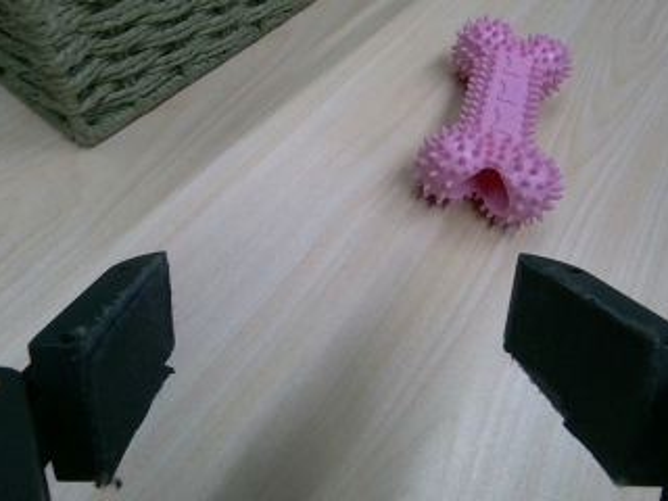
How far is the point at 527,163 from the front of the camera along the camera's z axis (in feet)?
0.602

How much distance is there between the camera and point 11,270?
158mm

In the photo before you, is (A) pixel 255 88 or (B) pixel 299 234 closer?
(B) pixel 299 234

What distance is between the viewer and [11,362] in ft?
0.467

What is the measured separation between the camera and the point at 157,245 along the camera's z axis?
173 mm

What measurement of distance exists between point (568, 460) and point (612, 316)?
108 mm

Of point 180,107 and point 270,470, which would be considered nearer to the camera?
point 270,470

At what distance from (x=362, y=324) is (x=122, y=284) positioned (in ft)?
0.346

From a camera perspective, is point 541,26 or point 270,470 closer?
point 270,470

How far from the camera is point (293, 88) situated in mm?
230

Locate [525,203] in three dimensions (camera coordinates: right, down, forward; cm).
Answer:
(7.4, -1.8, 18.1)

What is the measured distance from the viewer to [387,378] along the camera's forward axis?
0.528 feet

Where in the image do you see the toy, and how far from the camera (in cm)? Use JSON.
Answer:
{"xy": [493, 124], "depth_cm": 19.5}

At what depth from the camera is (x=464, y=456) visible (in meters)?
0.152

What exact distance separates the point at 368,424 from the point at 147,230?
4.35 inches

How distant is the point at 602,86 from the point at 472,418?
21.5cm

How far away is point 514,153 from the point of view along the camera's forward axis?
0.613 ft

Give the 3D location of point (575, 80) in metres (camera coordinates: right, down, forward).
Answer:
(0.137, -0.097, 0.268)
